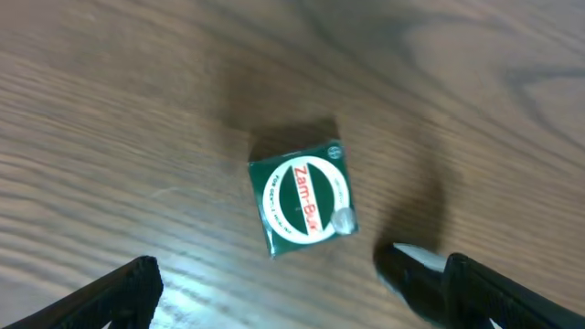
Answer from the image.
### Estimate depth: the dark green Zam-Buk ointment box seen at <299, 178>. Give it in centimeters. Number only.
19.0

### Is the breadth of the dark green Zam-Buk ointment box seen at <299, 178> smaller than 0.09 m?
yep

